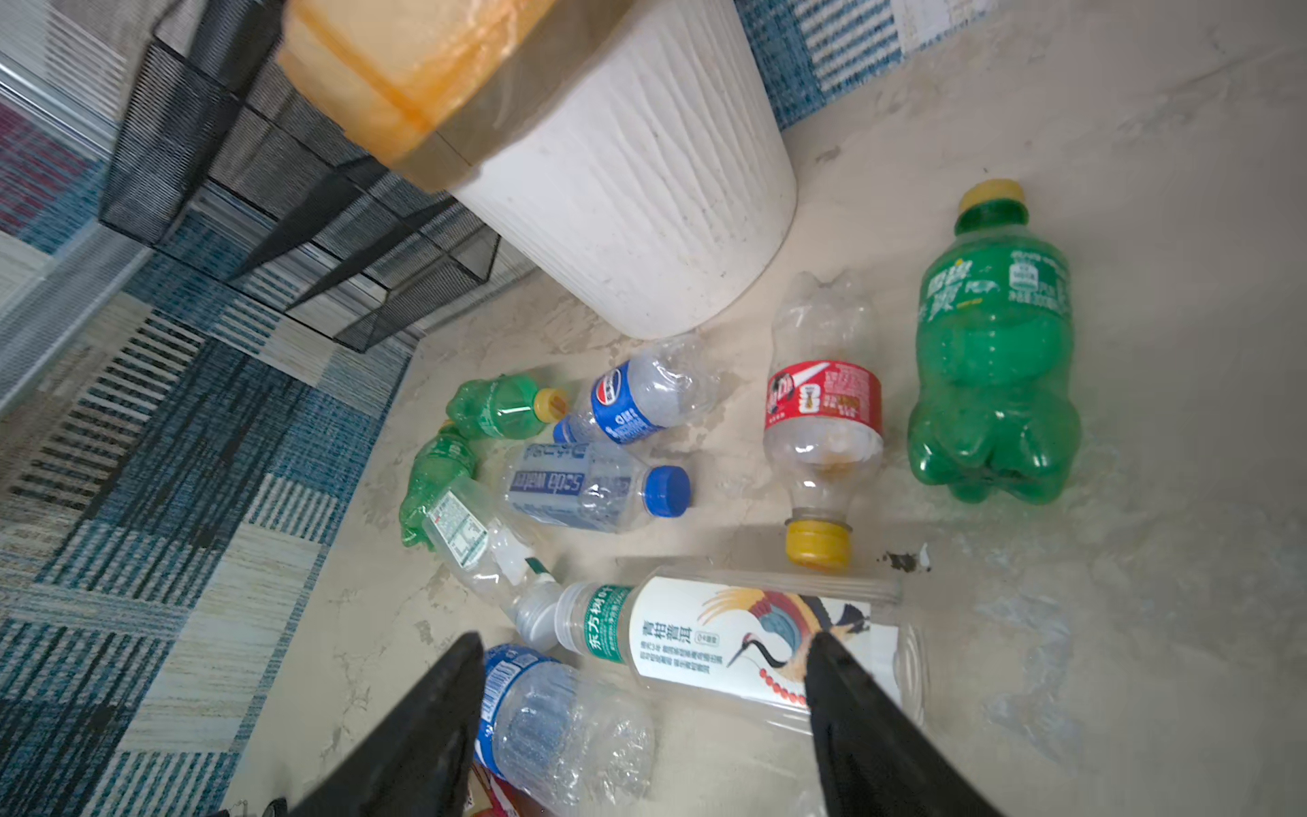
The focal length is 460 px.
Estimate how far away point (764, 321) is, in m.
0.359
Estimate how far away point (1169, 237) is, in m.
0.227
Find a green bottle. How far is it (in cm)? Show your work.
Position in the image: (506, 406)
Opposite edges: (507, 375), (507, 438)
Size in pixels = 438 - 375 = 63 px
True size: about 5.8 cm
Distance from the camera = focal length * true size / size in pixels = 460 * 5.8 / 63 = 42.3 cm
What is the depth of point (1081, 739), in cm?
17.3
